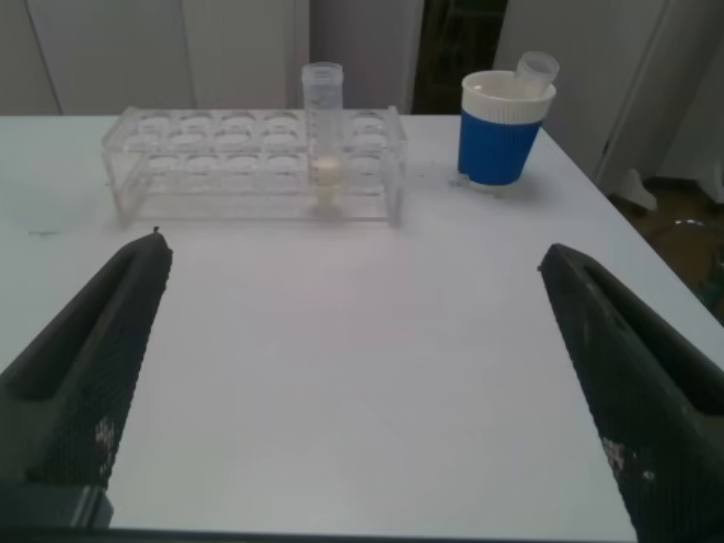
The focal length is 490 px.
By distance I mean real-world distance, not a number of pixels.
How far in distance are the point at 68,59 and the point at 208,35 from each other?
16.48 inches

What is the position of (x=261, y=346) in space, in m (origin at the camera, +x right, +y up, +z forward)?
(-0.064, -0.047, 0.306)

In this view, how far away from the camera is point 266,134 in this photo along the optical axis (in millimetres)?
408

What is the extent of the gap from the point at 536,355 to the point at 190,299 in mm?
232

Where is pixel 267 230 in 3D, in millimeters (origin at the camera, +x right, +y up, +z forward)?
(-79, 34, 403)

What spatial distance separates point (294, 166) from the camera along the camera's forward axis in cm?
39.7

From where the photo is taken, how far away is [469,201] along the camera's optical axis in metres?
0.458

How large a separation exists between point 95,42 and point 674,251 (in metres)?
1.781

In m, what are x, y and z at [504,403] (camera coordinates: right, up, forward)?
(0.080, -0.075, 0.286)

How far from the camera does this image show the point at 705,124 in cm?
180.3

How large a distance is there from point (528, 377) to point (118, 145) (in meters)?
0.339

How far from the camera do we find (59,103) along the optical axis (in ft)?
4.326

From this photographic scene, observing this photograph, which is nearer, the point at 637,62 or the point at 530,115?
the point at 530,115

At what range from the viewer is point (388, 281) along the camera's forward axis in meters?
0.363

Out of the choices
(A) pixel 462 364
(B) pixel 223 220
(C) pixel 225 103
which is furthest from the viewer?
(C) pixel 225 103

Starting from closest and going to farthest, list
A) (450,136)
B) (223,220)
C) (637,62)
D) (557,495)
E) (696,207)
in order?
(557,495)
(223,220)
(450,136)
(637,62)
(696,207)

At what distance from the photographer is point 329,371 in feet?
0.967

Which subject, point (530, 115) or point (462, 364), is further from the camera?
point (530, 115)

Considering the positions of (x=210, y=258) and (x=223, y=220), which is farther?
(x=223, y=220)

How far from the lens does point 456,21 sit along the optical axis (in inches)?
103.37

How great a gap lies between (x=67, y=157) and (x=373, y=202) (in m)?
0.331

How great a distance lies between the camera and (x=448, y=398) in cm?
28.6

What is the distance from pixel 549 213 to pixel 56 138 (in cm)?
52.8
